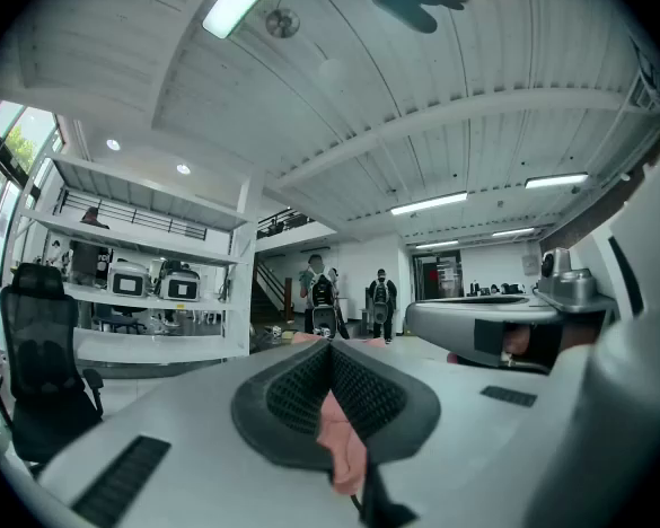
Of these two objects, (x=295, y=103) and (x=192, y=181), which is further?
(x=192, y=181)

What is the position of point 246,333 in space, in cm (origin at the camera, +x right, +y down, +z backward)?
(-83.6, 70.7, -155.6)

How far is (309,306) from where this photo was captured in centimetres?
226.2

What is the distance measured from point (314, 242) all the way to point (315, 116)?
3958 mm

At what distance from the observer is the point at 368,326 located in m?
4.523

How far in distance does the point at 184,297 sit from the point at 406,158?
300.4 cm

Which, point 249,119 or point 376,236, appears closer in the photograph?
point 249,119

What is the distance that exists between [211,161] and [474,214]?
5385 mm

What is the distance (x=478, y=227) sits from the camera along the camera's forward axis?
3.987m

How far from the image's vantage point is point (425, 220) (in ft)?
13.025

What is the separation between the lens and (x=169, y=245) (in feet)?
3.228

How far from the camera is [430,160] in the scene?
2003 mm

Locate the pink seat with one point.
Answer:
(343, 442)

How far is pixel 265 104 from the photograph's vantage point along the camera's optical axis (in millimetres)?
1230

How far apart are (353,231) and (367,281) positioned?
150.7 centimetres

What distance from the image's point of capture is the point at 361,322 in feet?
15.235

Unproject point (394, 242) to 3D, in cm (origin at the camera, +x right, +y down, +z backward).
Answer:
(184.6, -62.4, -469.9)

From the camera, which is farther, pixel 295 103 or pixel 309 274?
pixel 309 274
